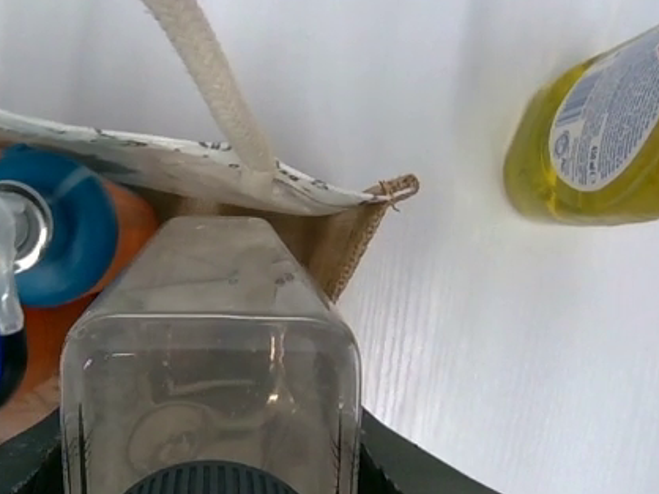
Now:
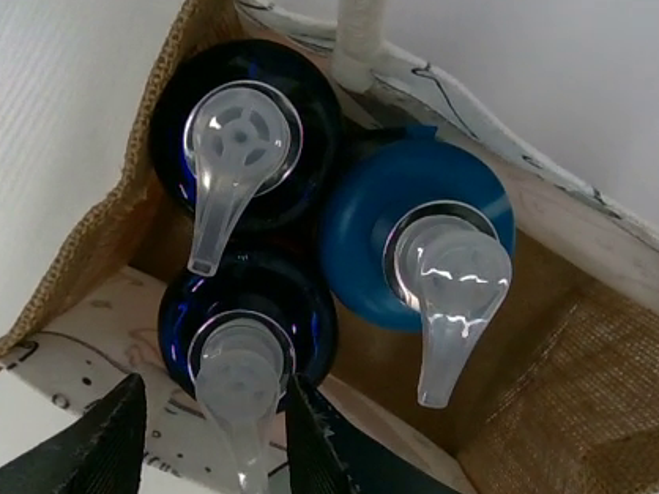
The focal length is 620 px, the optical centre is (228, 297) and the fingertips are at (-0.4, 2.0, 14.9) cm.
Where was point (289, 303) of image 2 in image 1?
out of view
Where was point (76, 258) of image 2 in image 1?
out of view
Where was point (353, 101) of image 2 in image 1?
out of view
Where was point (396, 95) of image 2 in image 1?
out of view
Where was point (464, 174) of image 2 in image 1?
[40, 165]
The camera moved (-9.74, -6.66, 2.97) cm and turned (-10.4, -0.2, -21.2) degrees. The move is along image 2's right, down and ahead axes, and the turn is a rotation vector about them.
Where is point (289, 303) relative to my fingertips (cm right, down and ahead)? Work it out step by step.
Match in image 1: out of view, so can't triangulate
Estimated depth ≈ 17.7 cm
Right of the camera = (x - centre x) · depth / focal length = (289 - 228) · 17.7 / 620 = 1.7 cm
Down from the camera = (y - centre y) · depth / focal length = (303 - 297) · 17.7 / 620 = 0.2 cm
From the fingertips = (right, down, depth) - fingertips = (1.7, 0.2, 17.7) - (-0.4, 2.0, 14.9) = (2.1, -1.8, 2.8) cm
Would closing now pinch that exact spot? no
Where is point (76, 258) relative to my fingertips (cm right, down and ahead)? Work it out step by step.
Match in image 1: out of view, so can't triangulate
Estimated depth ≈ 16.5 cm
Right of the camera = (x - centre x) · depth / focal length = (76 - 228) · 16.5 / 620 = -4.0 cm
Down from the camera = (y - centre y) · depth / focal length = (258 - 297) · 16.5 / 620 = -1.0 cm
From the fingertips = (right, down, depth) - fingertips = (-4.0, -1.0, 16.5) - (-0.4, 2.0, 14.9) = (-3.6, -3.0, 1.6) cm
Would closing now pinch that exact spot? no
